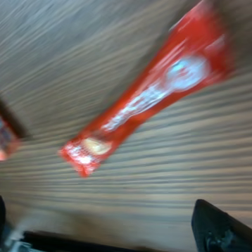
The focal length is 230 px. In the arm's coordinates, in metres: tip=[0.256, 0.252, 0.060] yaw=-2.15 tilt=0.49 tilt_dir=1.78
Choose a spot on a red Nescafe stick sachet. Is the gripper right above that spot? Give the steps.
Red Nescafe stick sachet: at (153, 87)
Spot straight below the gripper: (134, 121)
Offset right in the picture ~ 0.008 m
Offset up in the picture ~ 0.027 m
Picture right, in the arm's axes = (cos(yaw), sin(yaw)) = (cos(-2.15), sin(-2.15)) = (-0.547, -0.837)
Picture up, in the arm's axes = (-sin(yaw), cos(yaw)) = (0.837, -0.547)
Move = offset right * picture right + offset up * picture up = 0.008 * (-0.547, -0.837) + 0.027 * (0.837, -0.547) = (0.018, -0.021) m
Goal = tip + move = (0.256, 0.252) + (0.018, -0.021) = (0.274, 0.231) m
Length of the move = sqrt(0.018**2 + (-0.021)**2) = 0.028 m
Lined up (within 0.02 m)? 0.028 >= 0.02, so no
